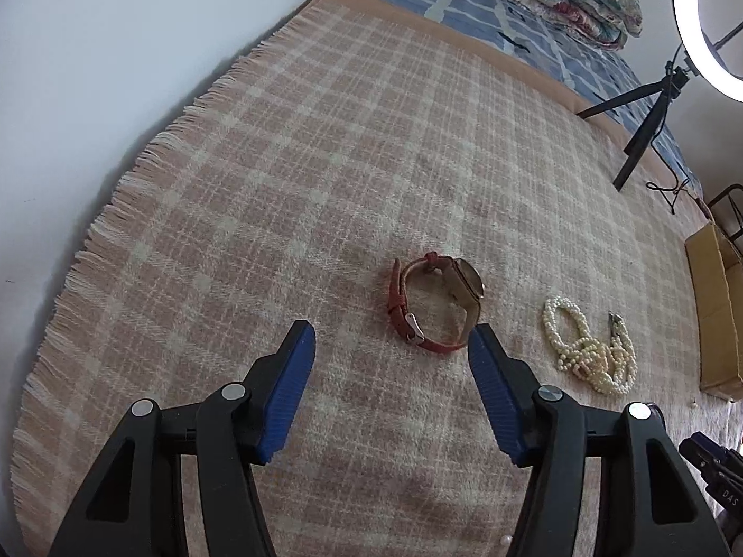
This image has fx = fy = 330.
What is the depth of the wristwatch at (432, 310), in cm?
20.1
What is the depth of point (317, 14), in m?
0.33
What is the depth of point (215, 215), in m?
0.18
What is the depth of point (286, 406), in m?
0.08
